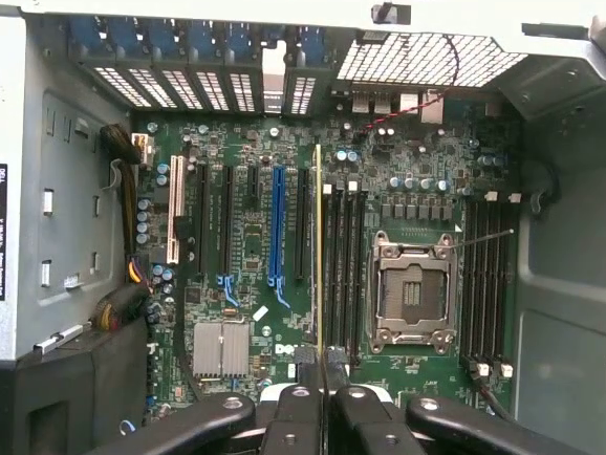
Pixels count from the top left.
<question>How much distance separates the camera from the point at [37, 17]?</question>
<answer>19.7 centimeters</answer>
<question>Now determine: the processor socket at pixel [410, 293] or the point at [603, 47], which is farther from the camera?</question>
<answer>The processor socket at pixel [410, 293]</answer>
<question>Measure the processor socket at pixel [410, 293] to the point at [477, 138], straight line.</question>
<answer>14.4 centimeters</answer>
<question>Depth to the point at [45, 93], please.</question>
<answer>20.7 centimeters</answer>
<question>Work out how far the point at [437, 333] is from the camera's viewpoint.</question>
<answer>34.8 centimeters</answer>
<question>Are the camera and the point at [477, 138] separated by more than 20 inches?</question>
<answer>No</answer>
